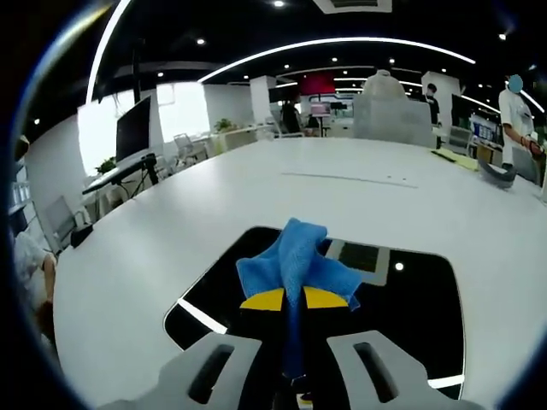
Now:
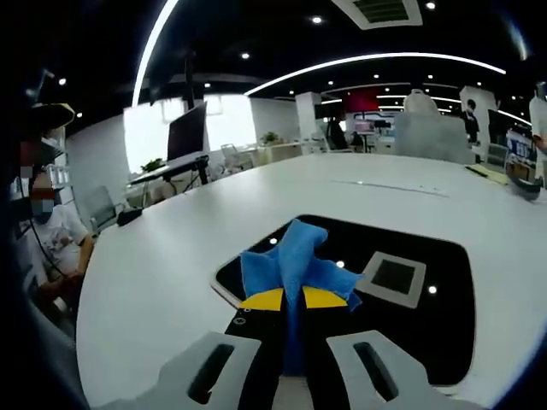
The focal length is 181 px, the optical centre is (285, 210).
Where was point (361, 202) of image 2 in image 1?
[325, 201]
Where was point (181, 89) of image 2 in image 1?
[130, 81]
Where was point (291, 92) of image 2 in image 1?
[246, 77]
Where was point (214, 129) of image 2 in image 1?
[167, 119]
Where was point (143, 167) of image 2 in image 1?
[97, 169]
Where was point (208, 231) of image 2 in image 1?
[155, 254]
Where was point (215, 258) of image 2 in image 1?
[165, 294]
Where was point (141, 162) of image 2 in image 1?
[96, 164]
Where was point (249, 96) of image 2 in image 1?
[202, 83]
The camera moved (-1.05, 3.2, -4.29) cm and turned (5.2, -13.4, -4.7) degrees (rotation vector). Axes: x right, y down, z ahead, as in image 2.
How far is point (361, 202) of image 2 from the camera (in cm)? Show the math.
Match in image 1: (325, 201)
Lens distortion: too large to triangulate
Estimated depth: about 29.2 cm
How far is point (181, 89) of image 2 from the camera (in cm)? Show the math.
Match in image 1: (130, 81)
Lens distortion: too large to triangulate
Estimated depth: about 324.6 cm
